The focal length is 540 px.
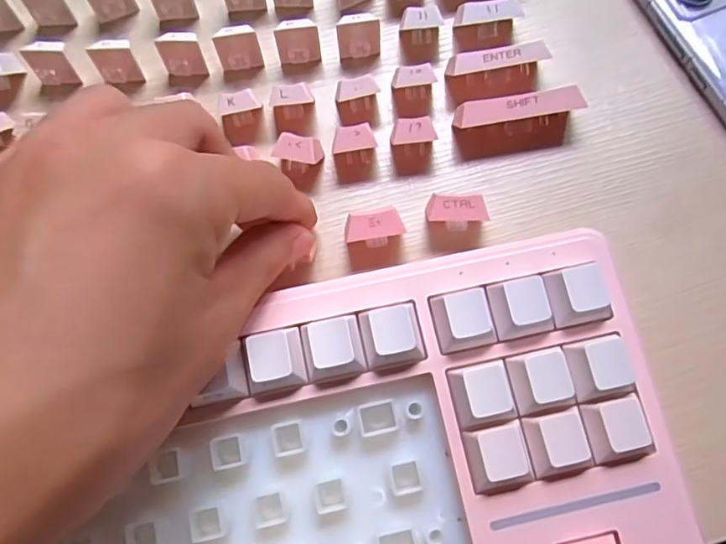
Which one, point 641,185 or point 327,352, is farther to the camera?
point 641,185

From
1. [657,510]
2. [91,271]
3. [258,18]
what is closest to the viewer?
[91,271]

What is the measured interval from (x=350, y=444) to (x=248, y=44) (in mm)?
166

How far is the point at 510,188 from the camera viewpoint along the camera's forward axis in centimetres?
21.9

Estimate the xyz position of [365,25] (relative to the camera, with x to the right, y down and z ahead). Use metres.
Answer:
(0.001, -0.103, 0.228)

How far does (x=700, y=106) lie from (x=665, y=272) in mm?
74

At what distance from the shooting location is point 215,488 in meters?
0.17

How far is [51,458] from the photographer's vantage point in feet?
0.34

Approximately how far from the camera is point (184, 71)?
23.0 centimetres

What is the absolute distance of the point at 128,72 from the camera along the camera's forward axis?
0.23 m

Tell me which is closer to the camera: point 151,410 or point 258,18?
point 151,410

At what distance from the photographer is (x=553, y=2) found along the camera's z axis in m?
0.25

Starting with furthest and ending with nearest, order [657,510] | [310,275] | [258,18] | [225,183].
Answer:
[258,18] → [310,275] → [657,510] → [225,183]

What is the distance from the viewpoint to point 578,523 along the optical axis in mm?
160

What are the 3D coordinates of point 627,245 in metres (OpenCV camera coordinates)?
(0.103, -0.010, 0.210)

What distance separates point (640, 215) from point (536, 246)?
0.06 meters

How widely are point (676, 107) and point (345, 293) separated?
0.16 metres

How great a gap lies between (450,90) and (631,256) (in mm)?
101

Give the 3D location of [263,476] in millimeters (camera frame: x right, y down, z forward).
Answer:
(-31, 64, 170)

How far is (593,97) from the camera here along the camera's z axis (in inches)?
9.08

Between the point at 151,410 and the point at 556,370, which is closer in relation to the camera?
the point at 151,410

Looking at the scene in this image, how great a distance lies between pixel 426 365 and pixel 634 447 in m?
0.07

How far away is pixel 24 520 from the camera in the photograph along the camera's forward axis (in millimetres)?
105
